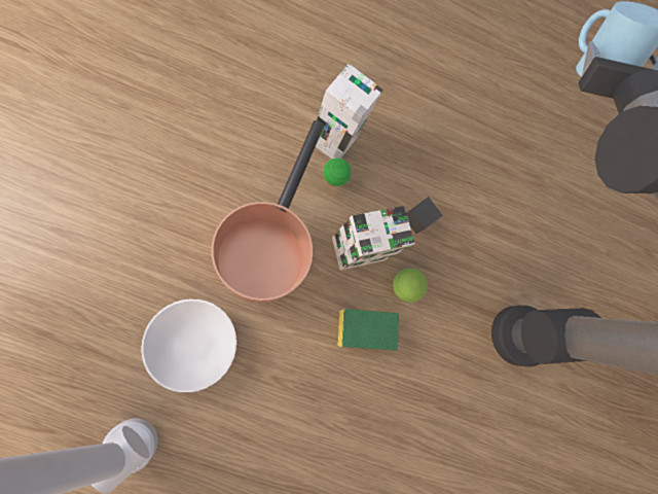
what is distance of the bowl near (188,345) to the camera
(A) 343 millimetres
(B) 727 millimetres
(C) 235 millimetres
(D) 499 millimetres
B
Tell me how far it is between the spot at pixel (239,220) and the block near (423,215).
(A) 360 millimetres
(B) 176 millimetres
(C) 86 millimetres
A
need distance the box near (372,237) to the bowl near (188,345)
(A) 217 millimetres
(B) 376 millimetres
B
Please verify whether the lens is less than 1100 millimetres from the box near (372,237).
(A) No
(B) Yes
B
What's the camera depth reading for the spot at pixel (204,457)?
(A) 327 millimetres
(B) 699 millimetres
B
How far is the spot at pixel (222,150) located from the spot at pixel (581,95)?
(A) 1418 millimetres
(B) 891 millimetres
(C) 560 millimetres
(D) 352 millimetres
B
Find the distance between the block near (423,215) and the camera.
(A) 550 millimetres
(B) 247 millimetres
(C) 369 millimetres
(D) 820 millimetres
D
